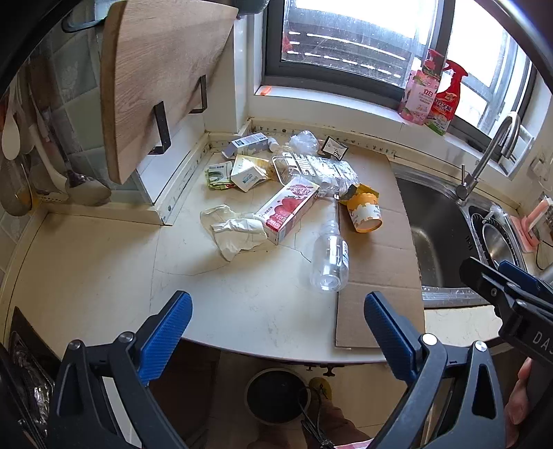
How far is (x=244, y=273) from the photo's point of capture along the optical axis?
0.321m

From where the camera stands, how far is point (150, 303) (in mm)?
279

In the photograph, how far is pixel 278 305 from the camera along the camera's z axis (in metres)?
0.294

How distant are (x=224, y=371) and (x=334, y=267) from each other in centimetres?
85.6

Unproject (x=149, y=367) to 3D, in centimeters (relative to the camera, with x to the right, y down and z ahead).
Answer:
(-5.1, 5.4, 6.2)

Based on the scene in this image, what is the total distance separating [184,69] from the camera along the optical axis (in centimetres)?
21.9

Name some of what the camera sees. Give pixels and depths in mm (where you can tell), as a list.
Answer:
- orange paper cup (365, 212): 331 mm
- wooden cutting board (159, 79): 178 mm
- flat cardboard sheet (377, 276): 318 mm
- clear plastic bottle (330, 256)
- red carton (292, 209): 351 mm
- cream counter (104, 269): 300 mm

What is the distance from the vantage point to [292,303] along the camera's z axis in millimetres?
297

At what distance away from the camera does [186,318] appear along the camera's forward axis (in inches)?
4.08

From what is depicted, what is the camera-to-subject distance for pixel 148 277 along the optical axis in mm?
303

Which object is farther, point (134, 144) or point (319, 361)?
point (319, 361)

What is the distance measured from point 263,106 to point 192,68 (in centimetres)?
30.9

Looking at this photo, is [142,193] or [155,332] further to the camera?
[142,193]

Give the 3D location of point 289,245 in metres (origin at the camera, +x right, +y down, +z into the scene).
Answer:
(0.024, 0.019, 0.355)

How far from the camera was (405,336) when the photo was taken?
0.069m

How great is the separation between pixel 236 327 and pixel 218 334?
0.027 meters

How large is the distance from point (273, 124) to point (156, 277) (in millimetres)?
493

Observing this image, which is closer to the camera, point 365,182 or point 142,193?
point 142,193
